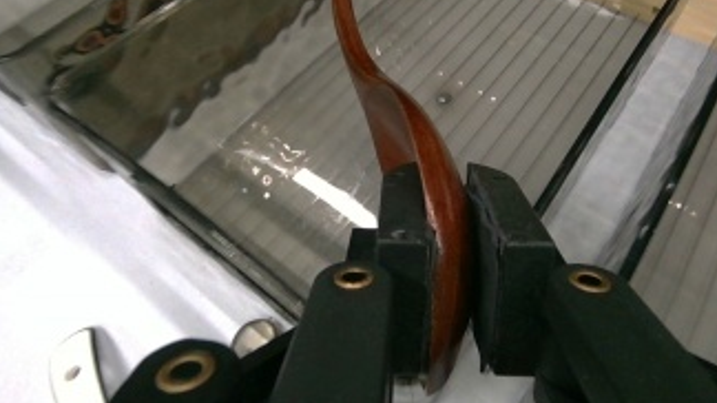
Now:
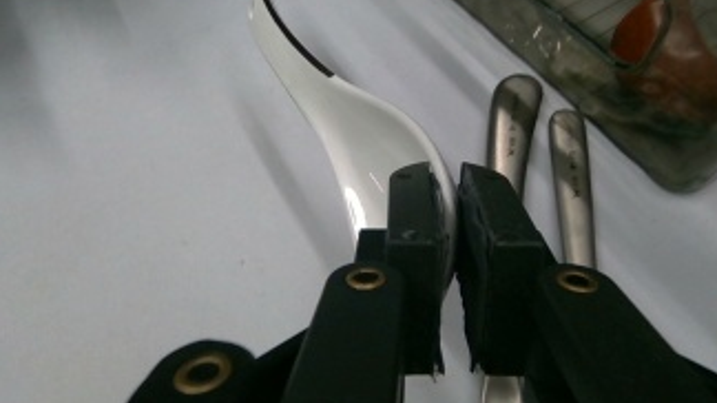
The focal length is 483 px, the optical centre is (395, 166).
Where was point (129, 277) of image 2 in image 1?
out of view
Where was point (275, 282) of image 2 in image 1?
out of view
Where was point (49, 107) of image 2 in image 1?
out of view
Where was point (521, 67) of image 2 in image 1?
[260, 302]
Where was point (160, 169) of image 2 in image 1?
out of view
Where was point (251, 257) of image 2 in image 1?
out of view
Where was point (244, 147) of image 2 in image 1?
out of view
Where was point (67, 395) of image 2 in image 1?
out of view
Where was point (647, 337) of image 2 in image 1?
on the gripper
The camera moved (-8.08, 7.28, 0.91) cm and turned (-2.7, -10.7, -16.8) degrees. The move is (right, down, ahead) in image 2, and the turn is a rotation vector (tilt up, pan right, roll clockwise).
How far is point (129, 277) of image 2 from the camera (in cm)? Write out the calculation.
In image 1: out of view, so can't triangulate
Depth by eye ≈ 15.7 cm
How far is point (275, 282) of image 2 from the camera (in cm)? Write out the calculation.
In image 1: out of view, so can't triangulate
Depth by eye ≈ 15.3 cm
